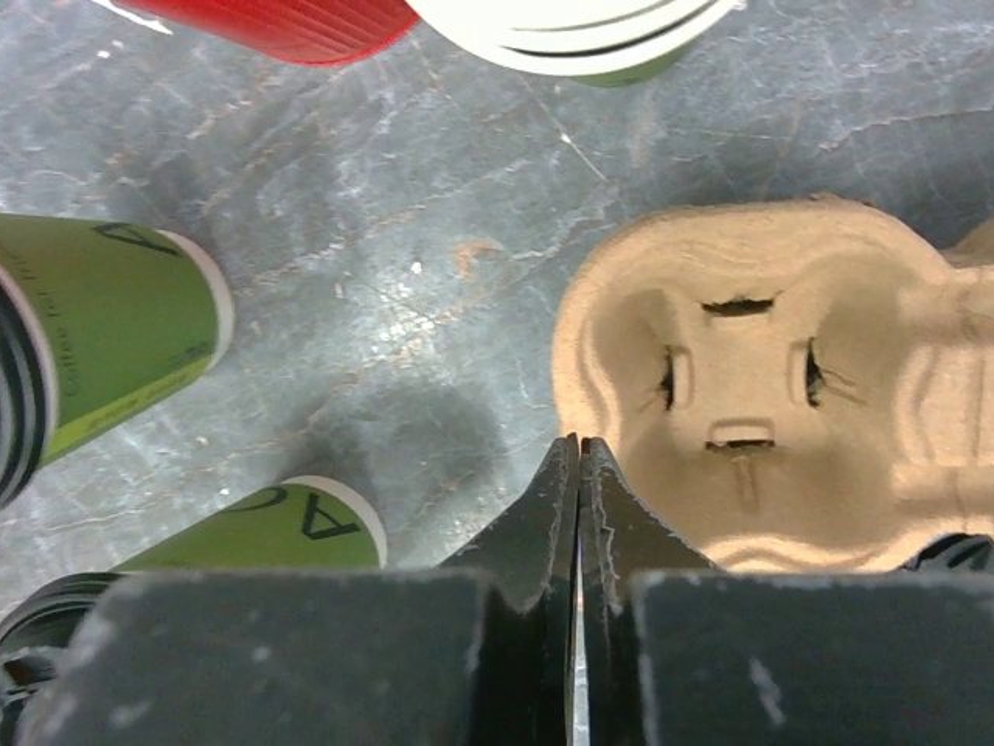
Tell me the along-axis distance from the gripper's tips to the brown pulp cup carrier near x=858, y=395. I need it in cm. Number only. 3.3
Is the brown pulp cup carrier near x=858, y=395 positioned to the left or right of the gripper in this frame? right
